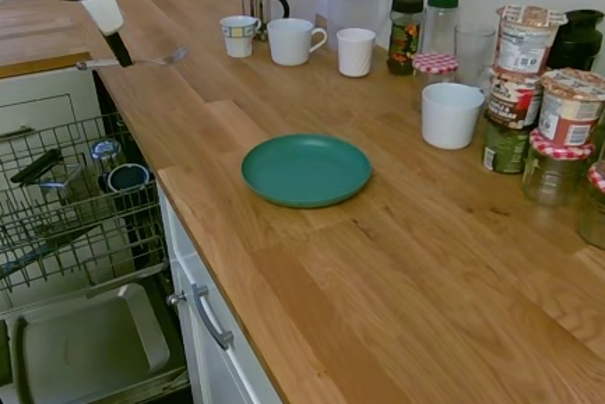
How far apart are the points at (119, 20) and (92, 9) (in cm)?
4.1
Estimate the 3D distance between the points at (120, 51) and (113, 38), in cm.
2.8
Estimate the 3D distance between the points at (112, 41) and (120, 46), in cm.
1.9
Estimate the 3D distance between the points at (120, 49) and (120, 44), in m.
0.01
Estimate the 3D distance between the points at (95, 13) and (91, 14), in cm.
0.6
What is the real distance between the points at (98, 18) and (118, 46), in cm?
12.2
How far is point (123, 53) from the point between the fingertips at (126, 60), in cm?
2.3
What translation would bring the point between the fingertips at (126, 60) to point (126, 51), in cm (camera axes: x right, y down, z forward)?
0.7, -1.2, -2.2
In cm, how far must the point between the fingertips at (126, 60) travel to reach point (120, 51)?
3.0
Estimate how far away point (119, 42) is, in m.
0.92
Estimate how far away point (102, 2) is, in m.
0.80
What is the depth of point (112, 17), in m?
0.81
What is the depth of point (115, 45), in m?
0.92
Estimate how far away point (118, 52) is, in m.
0.93
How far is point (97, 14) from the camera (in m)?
0.80
